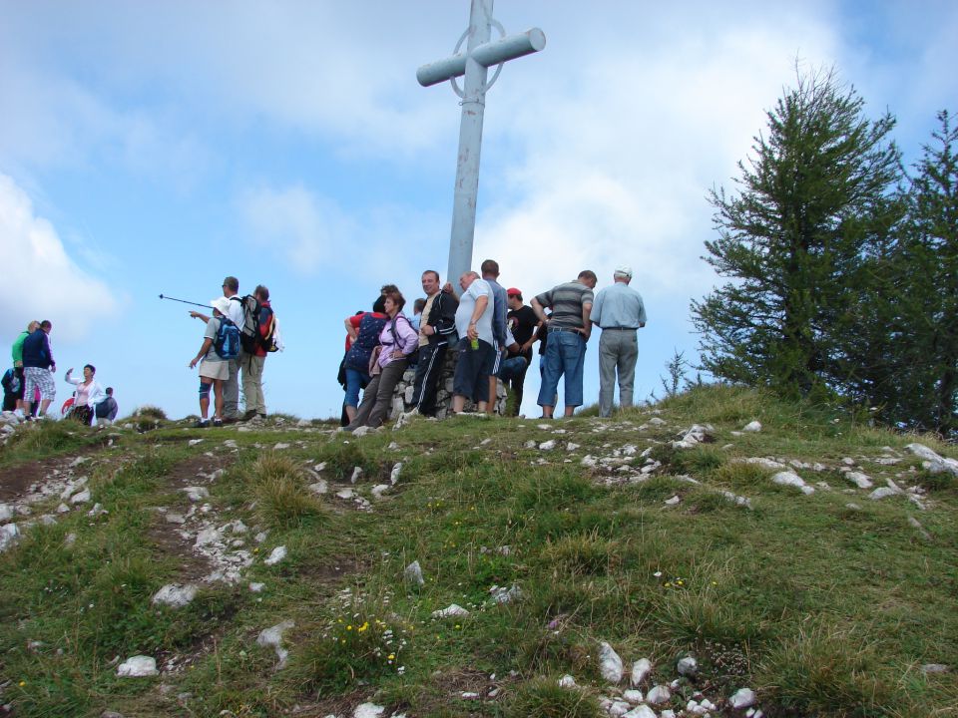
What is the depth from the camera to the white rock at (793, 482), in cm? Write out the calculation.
Edge pixels: (773, 475), (814, 490)
Actual size across the view ≈ 32.7 cm
Size in the image = √((814 − 773)² + (490 − 475)²) = 44 px
Focal length ≈ 870 px
Depth = focal length × actual size ÷ size in the image = 870 × 32.7 ÷ 44 = 646.6 cm
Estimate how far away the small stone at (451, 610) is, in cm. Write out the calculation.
Edge pixels: (432, 614), (469, 612)
Actual size across the view ≈ 21.7 cm
Size in the image = √((469 − 432)² + (614 − 612)²) = 37 px
Depth = focal length × actual size ÷ size in the image = 870 × 21.7 ÷ 37 = 510.2 cm
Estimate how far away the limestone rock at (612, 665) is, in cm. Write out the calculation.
Edge pixels: (608, 643), (610, 683)
Actual size across the view ≈ 20.1 cm
Size in the image = √((610 − 608)² + (683 − 643)²) = 40 px
Depth = focal length × actual size ÷ size in the image = 870 × 20.1 ÷ 40 = 437.2 cm
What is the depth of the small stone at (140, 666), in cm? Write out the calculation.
Edge pixels: (116, 668), (156, 666)
Actual size across the view ≈ 23.3 cm
Size in the image = √((156 − 116)² + (668 − 666)²) = 40 px
Depth = focal length × actual size ÷ size in the image = 870 × 23.3 ÷ 40 = 506.8 cm
